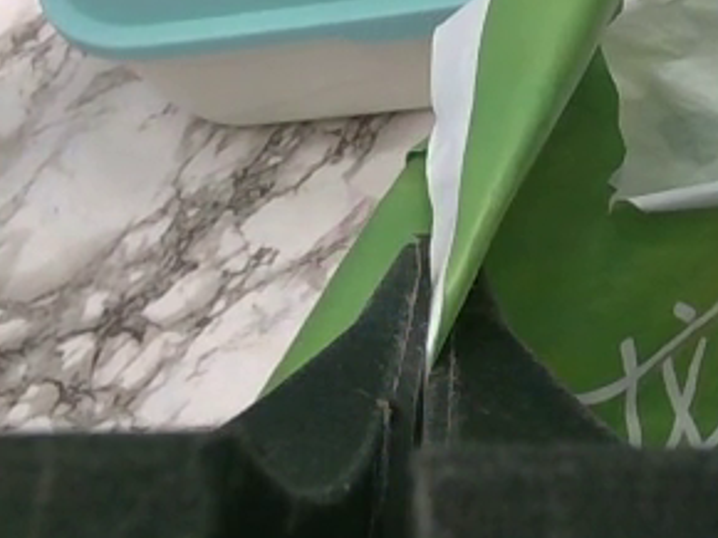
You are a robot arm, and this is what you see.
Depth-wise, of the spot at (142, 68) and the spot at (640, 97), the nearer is the spot at (640, 97).
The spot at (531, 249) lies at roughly 17.3 cm from the camera.
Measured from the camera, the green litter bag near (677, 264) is 19.4 cm away.
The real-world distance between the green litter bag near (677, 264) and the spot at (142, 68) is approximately 34.2 cm.
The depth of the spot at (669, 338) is 19.8 cm.
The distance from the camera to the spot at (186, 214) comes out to 51.2 cm.
